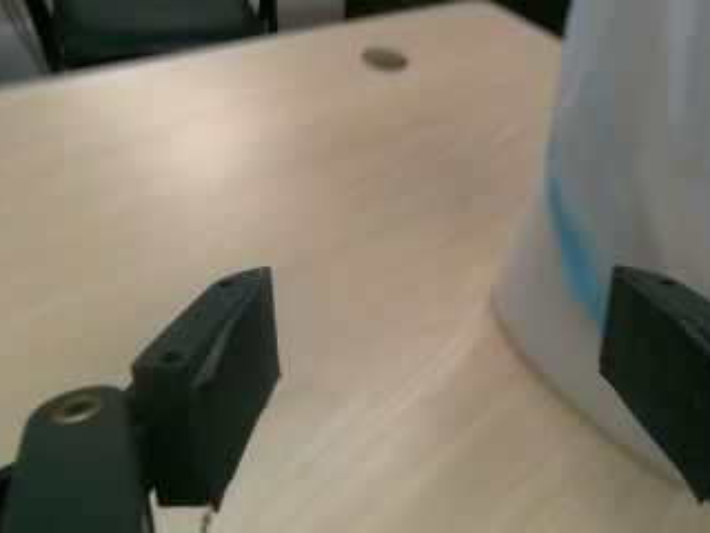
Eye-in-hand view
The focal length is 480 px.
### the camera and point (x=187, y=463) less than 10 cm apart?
yes

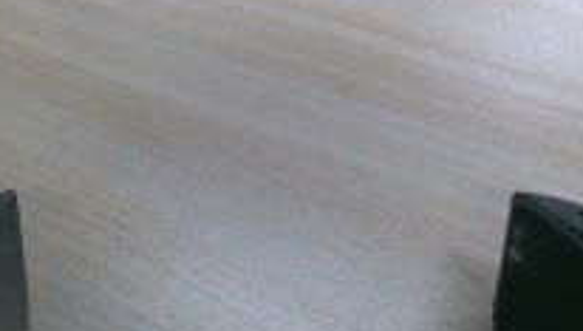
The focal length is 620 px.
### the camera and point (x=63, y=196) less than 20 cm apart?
yes

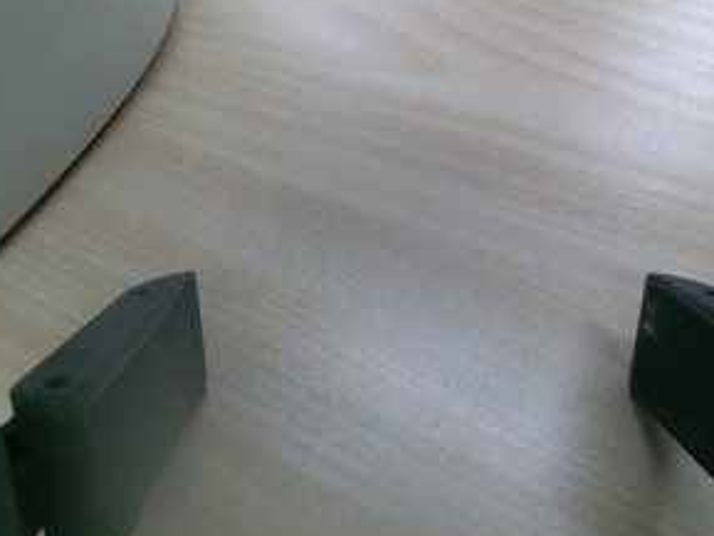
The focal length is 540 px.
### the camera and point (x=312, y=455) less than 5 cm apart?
no

